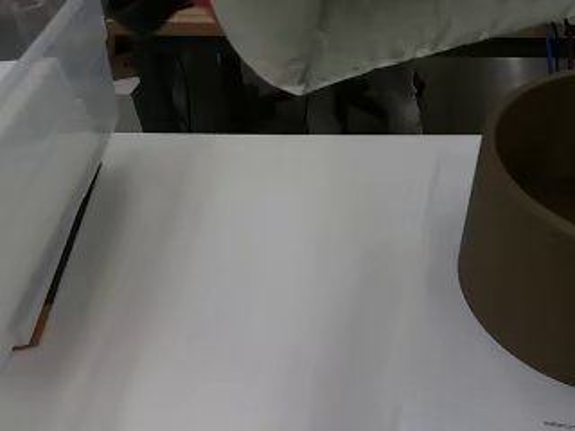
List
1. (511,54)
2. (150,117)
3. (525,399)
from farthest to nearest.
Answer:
(150,117), (511,54), (525,399)

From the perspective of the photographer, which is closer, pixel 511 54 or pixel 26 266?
pixel 26 266

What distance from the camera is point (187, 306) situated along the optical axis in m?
0.488

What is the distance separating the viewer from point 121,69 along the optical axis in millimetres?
1424

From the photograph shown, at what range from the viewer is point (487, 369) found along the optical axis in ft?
1.370

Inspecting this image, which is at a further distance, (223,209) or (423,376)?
(223,209)

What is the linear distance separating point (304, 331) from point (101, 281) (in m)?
0.204

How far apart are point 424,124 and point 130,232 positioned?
1589 millimetres

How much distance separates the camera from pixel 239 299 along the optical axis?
0.488 metres

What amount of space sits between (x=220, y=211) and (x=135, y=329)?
15.7cm

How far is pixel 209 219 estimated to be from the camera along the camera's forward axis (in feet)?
1.859

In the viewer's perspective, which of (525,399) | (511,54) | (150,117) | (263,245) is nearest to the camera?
(525,399)

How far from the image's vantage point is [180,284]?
1.662ft

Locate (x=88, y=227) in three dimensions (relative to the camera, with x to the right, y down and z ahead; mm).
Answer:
(-211, 12, 575)

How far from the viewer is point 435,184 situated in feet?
1.887

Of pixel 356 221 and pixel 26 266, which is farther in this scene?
pixel 356 221

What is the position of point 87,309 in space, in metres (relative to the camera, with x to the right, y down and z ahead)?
(-0.183, 0.085, 0.496)

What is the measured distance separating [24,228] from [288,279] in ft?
0.726

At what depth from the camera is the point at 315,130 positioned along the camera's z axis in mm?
1727

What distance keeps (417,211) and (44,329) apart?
36.6 cm

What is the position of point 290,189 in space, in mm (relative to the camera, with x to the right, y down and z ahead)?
(0, -28, 591)

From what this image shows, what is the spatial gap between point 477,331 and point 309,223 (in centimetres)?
18.9

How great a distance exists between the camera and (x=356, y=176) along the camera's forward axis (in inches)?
23.43
